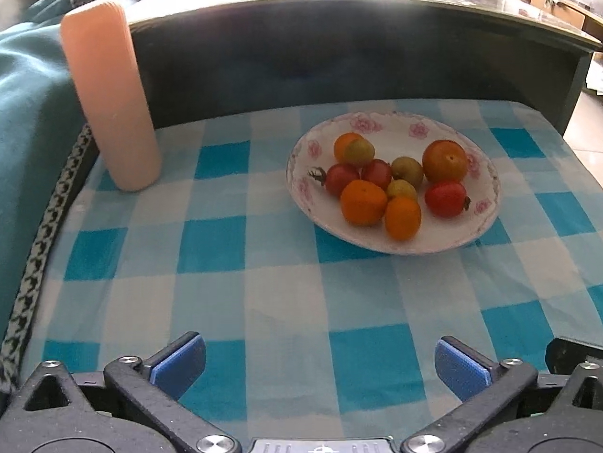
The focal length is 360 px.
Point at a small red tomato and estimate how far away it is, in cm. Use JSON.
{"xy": [447, 199], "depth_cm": 27.3}
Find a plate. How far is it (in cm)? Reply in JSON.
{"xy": [396, 135], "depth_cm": 34.3}
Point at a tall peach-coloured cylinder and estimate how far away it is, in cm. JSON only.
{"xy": [96, 39], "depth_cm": 19.5}
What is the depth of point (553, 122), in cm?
43.5
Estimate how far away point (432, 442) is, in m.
0.061
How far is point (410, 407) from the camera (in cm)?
20.3
